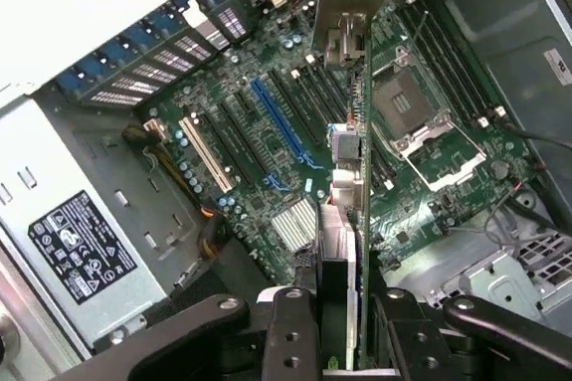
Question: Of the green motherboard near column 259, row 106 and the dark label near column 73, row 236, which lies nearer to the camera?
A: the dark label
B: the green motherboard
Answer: A

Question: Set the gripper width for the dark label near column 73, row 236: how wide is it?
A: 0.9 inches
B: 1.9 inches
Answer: B

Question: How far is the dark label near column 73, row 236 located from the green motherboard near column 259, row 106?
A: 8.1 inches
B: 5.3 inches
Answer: A

